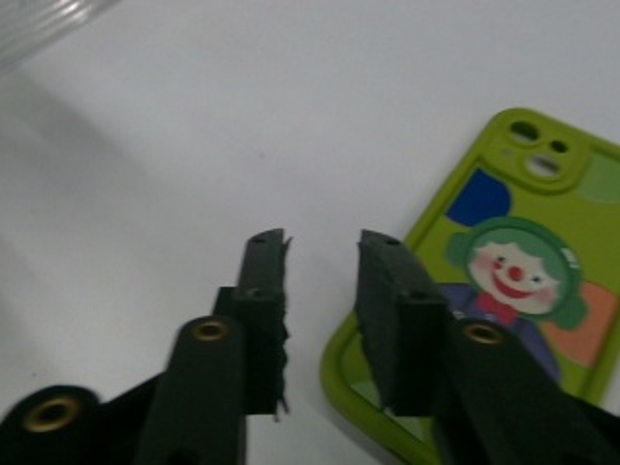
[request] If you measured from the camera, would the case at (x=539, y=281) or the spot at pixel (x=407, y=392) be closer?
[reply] the spot at pixel (x=407, y=392)
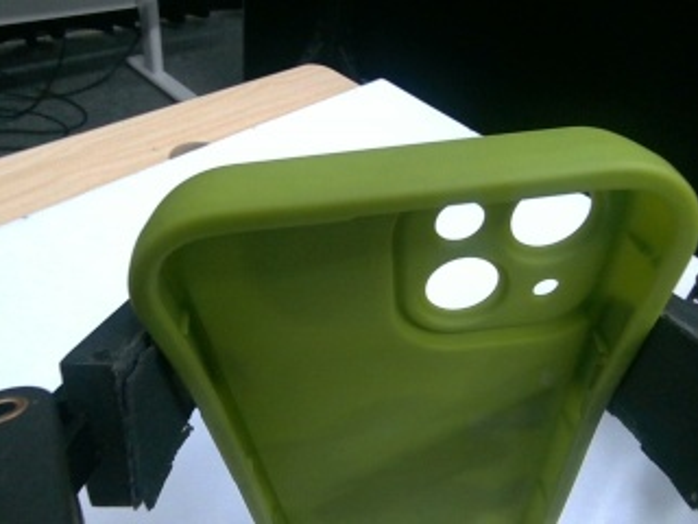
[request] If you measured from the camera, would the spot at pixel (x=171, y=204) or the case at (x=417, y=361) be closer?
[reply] the spot at pixel (x=171, y=204)
